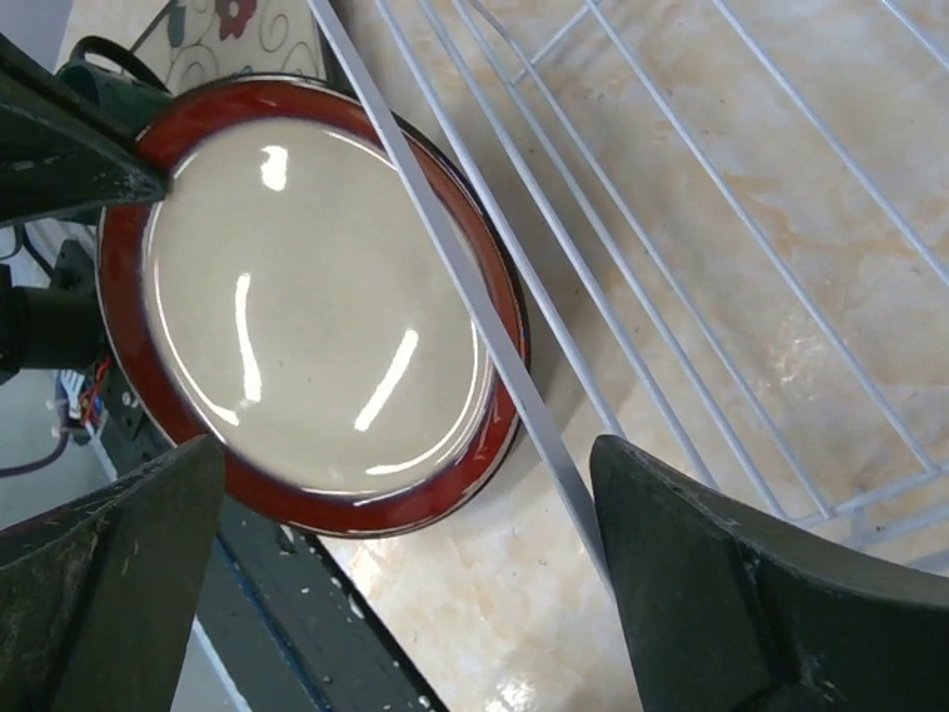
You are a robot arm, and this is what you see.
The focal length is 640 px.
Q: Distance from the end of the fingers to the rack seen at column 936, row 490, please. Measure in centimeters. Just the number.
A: 16.5
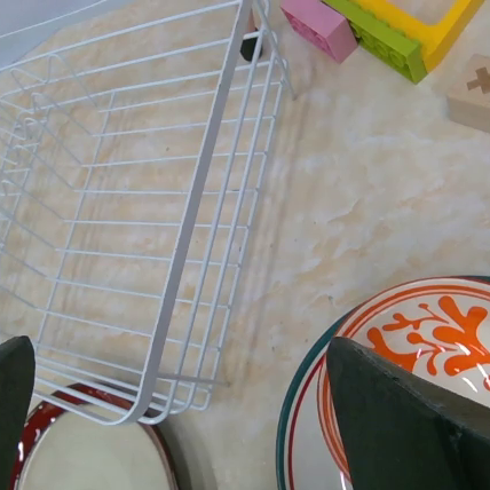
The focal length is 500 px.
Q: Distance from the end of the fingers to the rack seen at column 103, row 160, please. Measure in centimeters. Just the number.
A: 40.5
